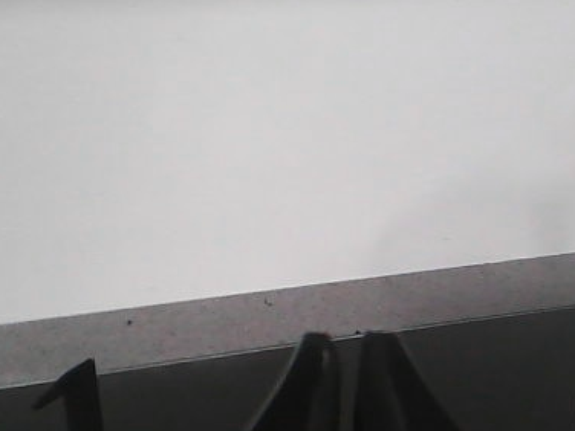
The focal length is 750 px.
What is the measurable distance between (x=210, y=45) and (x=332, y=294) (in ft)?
0.683

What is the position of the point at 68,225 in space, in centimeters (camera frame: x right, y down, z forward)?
(-15.5, 0.6, 55.4)

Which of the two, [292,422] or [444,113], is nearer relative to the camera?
[292,422]

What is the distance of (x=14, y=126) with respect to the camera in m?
0.522

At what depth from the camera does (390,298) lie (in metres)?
0.573

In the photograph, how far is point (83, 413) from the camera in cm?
39.2

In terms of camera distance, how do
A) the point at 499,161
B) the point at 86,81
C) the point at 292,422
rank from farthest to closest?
1. the point at 499,161
2. the point at 86,81
3. the point at 292,422

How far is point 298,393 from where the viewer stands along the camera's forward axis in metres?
0.094

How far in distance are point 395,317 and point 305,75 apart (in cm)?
18.7

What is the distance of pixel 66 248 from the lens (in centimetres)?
55.9

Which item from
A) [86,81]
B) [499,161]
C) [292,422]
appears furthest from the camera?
[499,161]

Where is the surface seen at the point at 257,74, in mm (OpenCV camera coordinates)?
(-21, -102, 539)

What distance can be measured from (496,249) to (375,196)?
12.1 centimetres

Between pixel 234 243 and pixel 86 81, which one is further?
pixel 234 243

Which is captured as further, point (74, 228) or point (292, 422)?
point (74, 228)

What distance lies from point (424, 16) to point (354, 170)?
12.8 cm

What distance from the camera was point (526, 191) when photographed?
612 mm

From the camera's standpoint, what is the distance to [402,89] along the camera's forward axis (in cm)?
56.3

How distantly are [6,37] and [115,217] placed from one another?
14.2cm

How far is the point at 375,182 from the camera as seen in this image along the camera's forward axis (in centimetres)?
58.6

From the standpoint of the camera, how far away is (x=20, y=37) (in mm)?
502

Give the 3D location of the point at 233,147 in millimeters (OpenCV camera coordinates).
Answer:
(-40, -50, 555)

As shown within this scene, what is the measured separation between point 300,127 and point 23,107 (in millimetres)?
189
